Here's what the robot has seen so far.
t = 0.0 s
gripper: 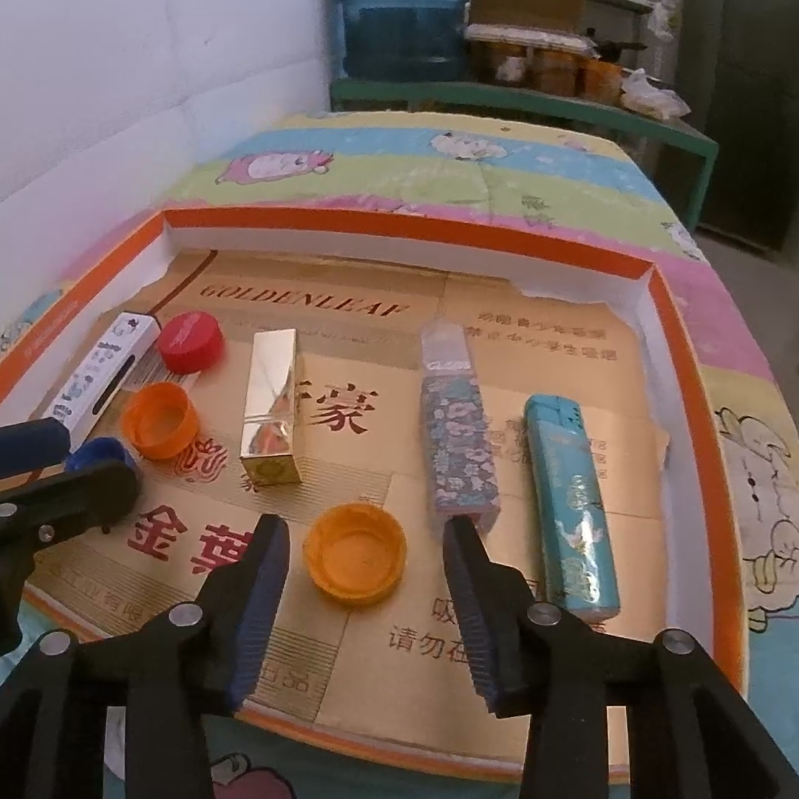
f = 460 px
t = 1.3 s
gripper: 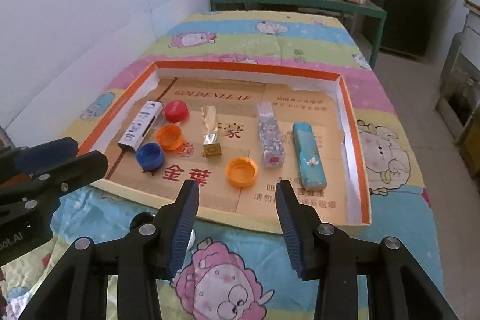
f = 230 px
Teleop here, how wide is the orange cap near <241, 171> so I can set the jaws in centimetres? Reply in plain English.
In reality, the orange cap near <241, 171> is 3 centimetres wide.
